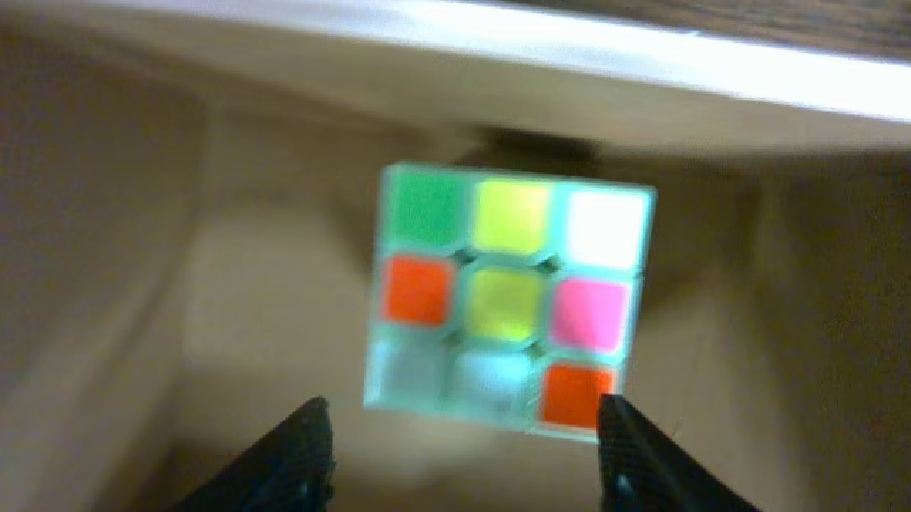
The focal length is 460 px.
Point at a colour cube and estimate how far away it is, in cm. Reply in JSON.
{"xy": [510, 248], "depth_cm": 9.8}
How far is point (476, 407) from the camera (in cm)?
10.3
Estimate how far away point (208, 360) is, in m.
0.173
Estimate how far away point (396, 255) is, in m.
0.102
